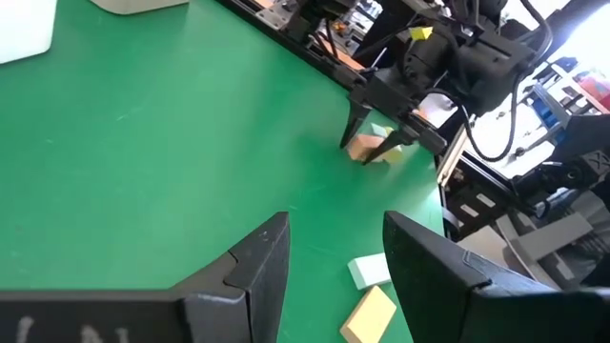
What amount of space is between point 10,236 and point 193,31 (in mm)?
373

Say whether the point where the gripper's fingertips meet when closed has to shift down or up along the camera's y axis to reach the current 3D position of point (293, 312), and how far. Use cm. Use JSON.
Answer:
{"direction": "down", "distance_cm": 9.9}

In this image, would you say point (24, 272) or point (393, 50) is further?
point (393, 50)

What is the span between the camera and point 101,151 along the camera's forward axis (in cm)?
26.8

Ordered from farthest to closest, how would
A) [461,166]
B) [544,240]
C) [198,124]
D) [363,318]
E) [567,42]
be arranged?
[544,240]
[461,166]
[567,42]
[198,124]
[363,318]

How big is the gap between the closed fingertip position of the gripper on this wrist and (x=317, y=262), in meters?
0.215

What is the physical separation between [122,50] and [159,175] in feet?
0.621

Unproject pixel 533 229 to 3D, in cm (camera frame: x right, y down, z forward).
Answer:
(88.2, 21.4, 119.3)

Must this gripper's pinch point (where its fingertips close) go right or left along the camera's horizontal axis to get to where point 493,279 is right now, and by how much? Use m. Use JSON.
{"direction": "right", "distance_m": 0.026}

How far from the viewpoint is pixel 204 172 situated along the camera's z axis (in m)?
0.311

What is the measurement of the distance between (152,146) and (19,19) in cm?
14.3

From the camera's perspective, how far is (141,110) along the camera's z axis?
320mm

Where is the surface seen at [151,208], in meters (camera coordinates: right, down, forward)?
(-0.132, 0.028, 0.259)

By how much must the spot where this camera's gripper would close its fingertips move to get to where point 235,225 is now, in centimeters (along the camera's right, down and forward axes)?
(-7.8, 2.9, 18.2)

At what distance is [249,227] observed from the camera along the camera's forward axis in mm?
297

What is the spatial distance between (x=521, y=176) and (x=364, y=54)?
0.551 metres

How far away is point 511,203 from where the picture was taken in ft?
2.239

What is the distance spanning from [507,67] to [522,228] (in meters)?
1.148

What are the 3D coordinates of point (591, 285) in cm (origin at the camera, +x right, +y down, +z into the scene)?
(94.1, 36.8, 101.3)

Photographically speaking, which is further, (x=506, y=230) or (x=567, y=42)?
(x=506, y=230)

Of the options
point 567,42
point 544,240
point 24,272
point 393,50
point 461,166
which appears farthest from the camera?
point 544,240

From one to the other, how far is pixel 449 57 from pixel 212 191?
315mm

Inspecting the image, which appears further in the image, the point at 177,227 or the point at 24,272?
the point at 177,227

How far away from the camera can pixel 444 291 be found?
0.215 ft

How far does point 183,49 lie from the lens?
426mm

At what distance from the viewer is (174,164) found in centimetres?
29.9

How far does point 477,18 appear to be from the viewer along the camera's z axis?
0.343 metres
